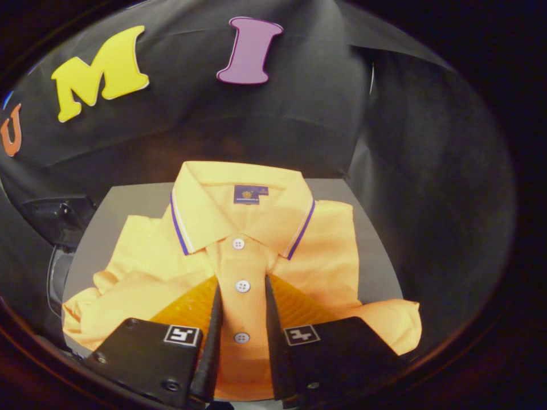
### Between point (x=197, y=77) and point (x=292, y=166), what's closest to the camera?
point (x=197, y=77)

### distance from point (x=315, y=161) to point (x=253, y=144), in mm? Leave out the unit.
212

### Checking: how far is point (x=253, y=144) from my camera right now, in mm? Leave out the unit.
569

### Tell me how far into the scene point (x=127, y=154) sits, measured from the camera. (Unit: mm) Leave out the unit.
433

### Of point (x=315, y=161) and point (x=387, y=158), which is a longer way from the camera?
point (x=315, y=161)

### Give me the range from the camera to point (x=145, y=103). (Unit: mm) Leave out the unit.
332

